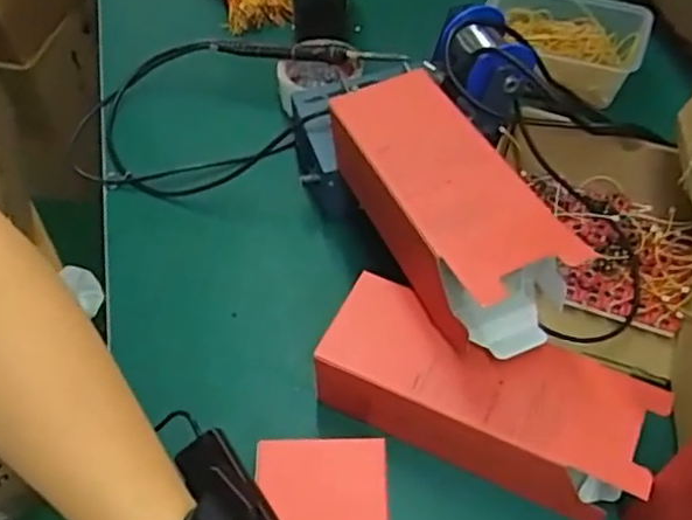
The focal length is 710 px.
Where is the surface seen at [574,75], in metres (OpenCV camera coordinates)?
(0.234, -0.189, 0.727)

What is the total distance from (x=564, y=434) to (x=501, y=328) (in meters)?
0.081

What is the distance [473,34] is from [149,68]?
0.349 metres

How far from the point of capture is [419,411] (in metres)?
0.488

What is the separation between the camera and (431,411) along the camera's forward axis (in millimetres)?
483

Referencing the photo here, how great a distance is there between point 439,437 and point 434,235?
0.487 feet

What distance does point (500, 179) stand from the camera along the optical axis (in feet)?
1.622

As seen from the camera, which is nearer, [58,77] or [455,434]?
[455,434]

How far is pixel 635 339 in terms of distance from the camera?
22.48 inches

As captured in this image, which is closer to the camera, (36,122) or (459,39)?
(459,39)

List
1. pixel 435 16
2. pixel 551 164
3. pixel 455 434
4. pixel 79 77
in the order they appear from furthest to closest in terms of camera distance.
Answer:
pixel 79 77, pixel 435 16, pixel 551 164, pixel 455 434

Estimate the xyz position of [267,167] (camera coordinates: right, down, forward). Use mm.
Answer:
(-79, -93, 711)

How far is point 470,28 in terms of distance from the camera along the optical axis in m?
0.637

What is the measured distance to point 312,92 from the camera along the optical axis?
682 mm

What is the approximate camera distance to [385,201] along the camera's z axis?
512mm

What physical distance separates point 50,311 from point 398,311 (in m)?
0.260

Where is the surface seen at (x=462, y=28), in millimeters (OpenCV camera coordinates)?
(105, -209, 639)

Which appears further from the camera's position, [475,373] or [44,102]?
[44,102]

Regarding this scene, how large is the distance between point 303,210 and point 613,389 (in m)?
0.323

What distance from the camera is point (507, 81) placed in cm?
62.0

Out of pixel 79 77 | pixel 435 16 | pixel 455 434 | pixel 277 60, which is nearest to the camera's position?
pixel 455 434

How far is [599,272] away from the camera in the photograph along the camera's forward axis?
0.598 metres

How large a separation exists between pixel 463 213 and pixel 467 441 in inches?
6.17
